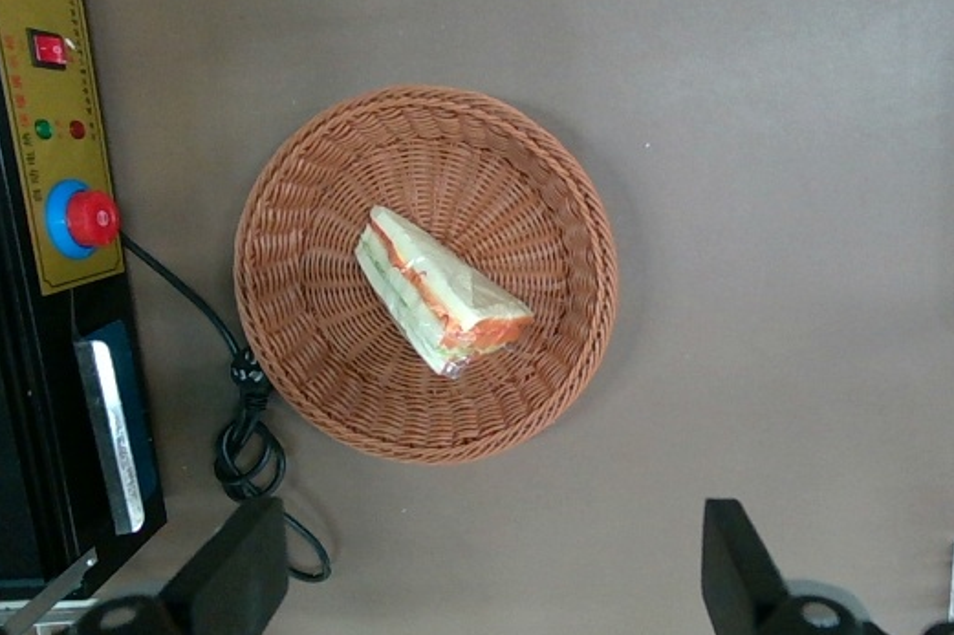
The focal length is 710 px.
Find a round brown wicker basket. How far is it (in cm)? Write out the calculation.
Pixel: (328, 381)
Edge pixels: (235, 274), (616, 274)
Size in the image = 616 - 235 = 381 px
Actual size: about 28.8 cm
Depth = focal length * actual size / size in the image = 710 * 28.8 / 381 = 53.7 cm
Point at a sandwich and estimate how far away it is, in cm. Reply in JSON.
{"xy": [442, 293], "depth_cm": 48.6}
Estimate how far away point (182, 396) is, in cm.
61.5
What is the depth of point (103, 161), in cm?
55.3
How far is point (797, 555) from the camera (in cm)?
64.0
